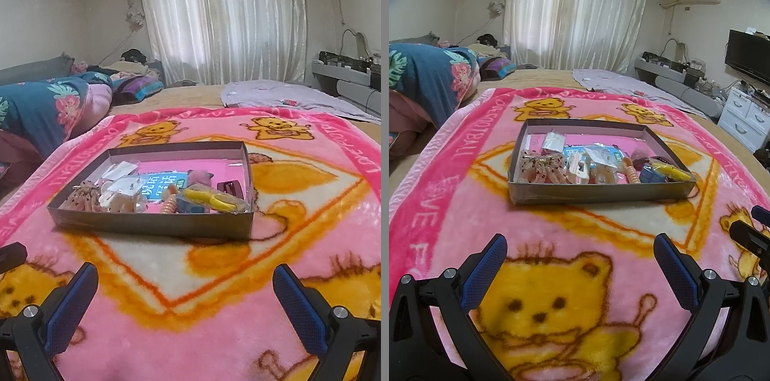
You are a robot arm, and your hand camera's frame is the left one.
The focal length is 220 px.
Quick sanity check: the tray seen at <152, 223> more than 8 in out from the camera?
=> Yes
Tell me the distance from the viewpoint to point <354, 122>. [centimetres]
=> 65.4 cm
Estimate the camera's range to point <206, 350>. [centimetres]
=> 13.8 cm
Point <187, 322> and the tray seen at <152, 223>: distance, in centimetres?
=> 12.5 cm
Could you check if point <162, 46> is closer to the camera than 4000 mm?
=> Yes
